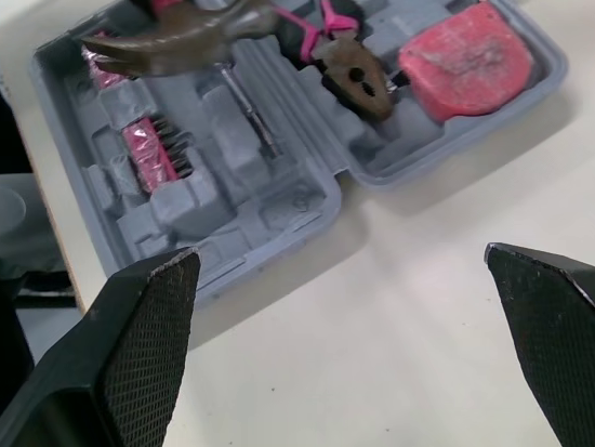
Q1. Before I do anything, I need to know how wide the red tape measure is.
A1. 5.8 centimeters

